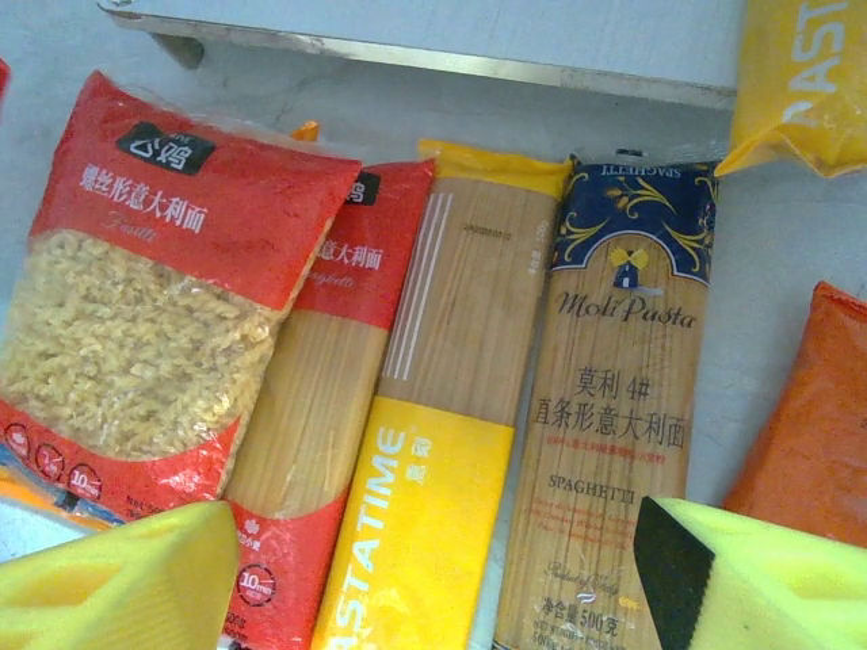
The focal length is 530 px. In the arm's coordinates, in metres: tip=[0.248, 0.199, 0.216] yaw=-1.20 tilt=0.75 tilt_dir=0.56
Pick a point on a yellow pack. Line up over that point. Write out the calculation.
Yellow pack: pixel (802, 75)
Going straight down, the gripper lands at: (502, 493)
Error right in the picture ≈ 0.126 m
Error up in the picture ≈ 0.151 m
Picture right, in the arm's axes = (cos(yaw), sin(yaw)) = (cos(-1.20), sin(-1.20)) = (0.362, -0.932)
Picture up, in the arm's axes = (-sin(yaw), cos(yaw)) = (0.932, 0.362)
Move = error right * picture right + error up * picture up = 0.126 * (0.362, -0.932) + 0.151 * (0.932, 0.362) = (0.186, -0.063) m
New position = tip + move = (0.248, 0.199) + (0.186, -0.063) = (0.434, 0.136) m
Distance to move = sqrt(0.186^2 + (-0.063)^2) = 0.196 m
Lined up to begin with (within 0.02 m)? 0.196 >= 0.02, so no
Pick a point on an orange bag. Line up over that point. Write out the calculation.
Orange bag: pixel (802, 481)
Going straight down, the gripper lands at: (502, 493)
Error right in the picture ≈ 0.131 m
Error up in the picture ≈ 0.004 m
Picture right, in the arm's axes = (cos(yaw), sin(yaw)) = (cos(-1.20), sin(-1.20)) = (0.362, -0.932)
Picture up, in the arm's axes = (-sin(yaw), cos(yaw)) = (0.932, 0.362)
Move = error right * picture right + error up * picture up = 0.131 * (0.362, -0.932) + 0.004 * (0.932, 0.362) = (0.051, -0.121) m
New position = tip + move = (0.248, 0.199) + (0.051, -0.121) = (0.299, 0.078) m
Distance to move = sqrt(0.051^2 + (-0.121)^2) = 0.131 m
Lined up to begin with (within 0.02 m)? 0.131 >= 0.02, so no
